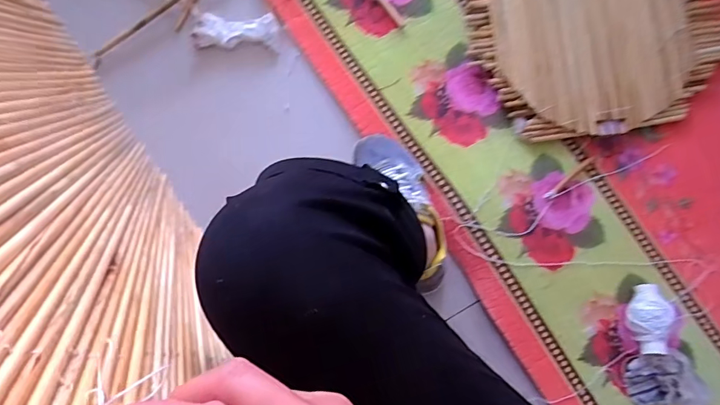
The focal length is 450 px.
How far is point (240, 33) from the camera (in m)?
0.73
